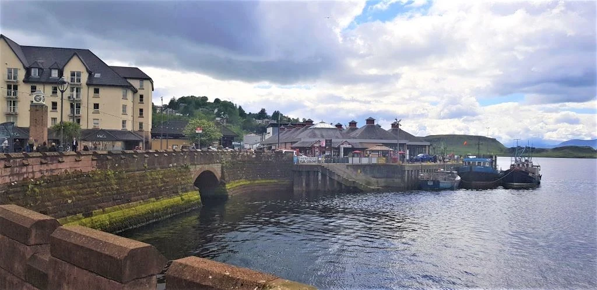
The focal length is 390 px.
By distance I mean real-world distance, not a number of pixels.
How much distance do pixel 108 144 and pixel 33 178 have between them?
41.5m

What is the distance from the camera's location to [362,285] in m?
16.6

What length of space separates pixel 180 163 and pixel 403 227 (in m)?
19.3

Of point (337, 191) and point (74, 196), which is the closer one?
point (74, 196)

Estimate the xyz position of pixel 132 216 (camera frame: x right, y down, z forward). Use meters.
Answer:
(-10.54, 4.54, 24.53)

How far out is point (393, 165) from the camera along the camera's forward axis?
6059 cm

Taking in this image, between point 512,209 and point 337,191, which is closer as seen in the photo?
point 512,209

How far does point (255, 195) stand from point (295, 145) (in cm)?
2927

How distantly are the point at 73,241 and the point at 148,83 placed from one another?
69.0 metres

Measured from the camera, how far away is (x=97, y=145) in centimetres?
5334

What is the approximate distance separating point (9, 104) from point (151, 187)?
4241cm

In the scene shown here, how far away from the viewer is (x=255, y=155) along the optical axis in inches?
2073

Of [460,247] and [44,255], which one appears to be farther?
[460,247]

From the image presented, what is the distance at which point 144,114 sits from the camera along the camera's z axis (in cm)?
6712

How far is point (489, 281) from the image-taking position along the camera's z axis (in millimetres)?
17641

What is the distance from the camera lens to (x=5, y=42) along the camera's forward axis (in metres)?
54.4

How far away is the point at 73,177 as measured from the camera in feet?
67.9

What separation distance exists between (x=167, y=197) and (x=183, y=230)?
5152 millimetres

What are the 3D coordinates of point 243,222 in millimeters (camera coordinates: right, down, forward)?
(-4238, 6005, 30016)

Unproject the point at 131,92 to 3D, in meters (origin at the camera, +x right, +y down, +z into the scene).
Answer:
(-27.54, -8.70, 63.66)

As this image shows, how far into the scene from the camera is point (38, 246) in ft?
18.5

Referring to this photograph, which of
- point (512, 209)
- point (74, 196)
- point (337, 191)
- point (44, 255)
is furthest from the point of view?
point (337, 191)

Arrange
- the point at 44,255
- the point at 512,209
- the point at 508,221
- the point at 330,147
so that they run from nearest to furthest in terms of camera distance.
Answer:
1. the point at 44,255
2. the point at 508,221
3. the point at 512,209
4. the point at 330,147
